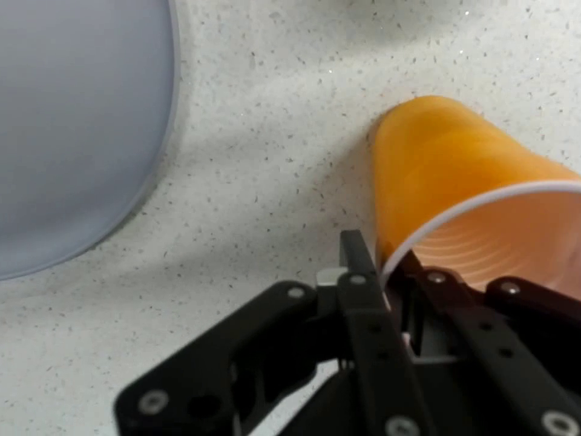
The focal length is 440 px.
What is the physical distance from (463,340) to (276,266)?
18.7 centimetres

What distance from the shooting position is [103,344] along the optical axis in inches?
11.64

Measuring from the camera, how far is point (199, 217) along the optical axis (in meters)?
0.261

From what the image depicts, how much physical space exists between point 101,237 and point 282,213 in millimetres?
105

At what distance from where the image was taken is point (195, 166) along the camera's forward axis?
0.813 ft

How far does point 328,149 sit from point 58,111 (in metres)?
0.143

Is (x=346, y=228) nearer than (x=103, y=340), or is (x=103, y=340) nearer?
(x=346, y=228)

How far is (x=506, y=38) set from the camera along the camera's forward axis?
22.6 centimetres

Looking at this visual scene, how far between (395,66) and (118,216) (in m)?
0.171

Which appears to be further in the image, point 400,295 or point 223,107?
point 223,107

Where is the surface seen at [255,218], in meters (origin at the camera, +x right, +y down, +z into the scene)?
(-0.021, 0.000, 0.262)

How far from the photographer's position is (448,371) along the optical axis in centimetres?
9.4

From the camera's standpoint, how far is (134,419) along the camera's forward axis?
80mm

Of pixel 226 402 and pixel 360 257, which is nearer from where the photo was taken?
pixel 226 402

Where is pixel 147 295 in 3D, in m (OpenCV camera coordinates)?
(-0.091, 0.049, 0.281)

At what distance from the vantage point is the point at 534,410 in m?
0.073

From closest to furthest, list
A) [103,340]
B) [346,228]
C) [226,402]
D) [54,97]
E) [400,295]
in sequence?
[226,402] → [400,295] → [54,97] → [346,228] → [103,340]

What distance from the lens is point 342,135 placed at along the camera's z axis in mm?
244

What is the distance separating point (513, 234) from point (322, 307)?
4.54 inches

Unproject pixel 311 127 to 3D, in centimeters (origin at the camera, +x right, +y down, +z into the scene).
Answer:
(1.1, -4.9, 24.1)

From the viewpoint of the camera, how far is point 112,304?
0.283 meters

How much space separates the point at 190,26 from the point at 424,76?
4.78 inches

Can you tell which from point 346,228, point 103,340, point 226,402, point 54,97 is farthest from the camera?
point 103,340
